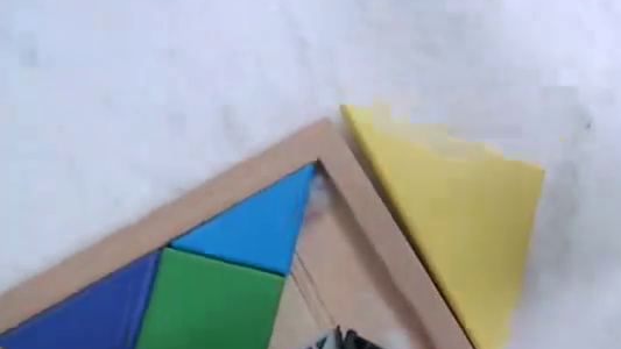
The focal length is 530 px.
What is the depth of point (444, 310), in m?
0.153
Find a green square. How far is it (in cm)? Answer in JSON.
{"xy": [207, 322], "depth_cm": 14.4}
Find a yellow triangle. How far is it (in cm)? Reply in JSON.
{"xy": [464, 200], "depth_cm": 15.8}
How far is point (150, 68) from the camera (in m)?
0.151
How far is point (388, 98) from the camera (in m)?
0.155
